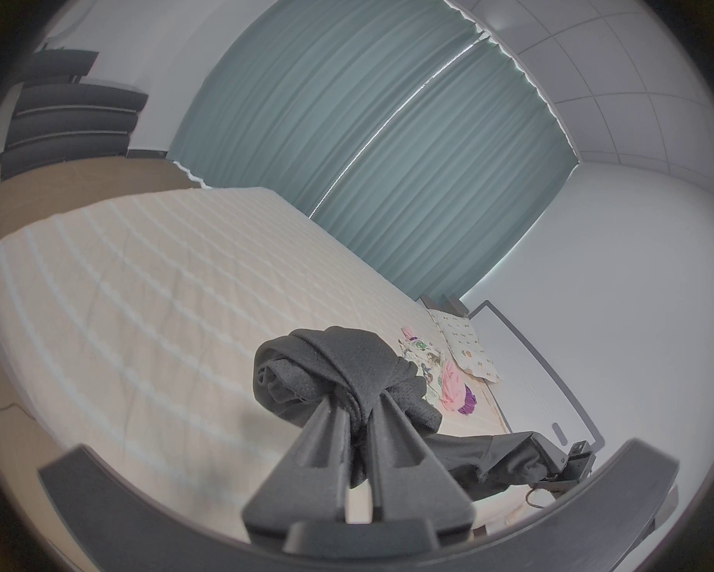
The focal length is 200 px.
What distance separates the surface at (474, 131) from the camera?
a. 0.7 m b. 0.2 m c. 1.3 m d. 0.3 m
Answer:
c. 1.3 m
Using depth, how far is the surface at (474, 131) from the surface at (398, 125)?
a. 0.7 m b. 0.5 m
Answer:
a. 0.7 m
Need depth of the surface at (456, 116) from the camera.
a. 5.4 m b. 1.2 m c. 2.6 m d. 0.6 m
Answer:
b. 1.2 m
what's the real distance the surface at (349, 208) to the surface at (377, 301)
a. 1.4 m b. 2.1 m c. 0.7 m d. 1.0 m
Answer:
d. 1.0 m
Say how far the surface at (342, 153) is from the surface at (456, 116).
a. 0.7 m b. 1.0 m
Answer:
b. 1.0 m
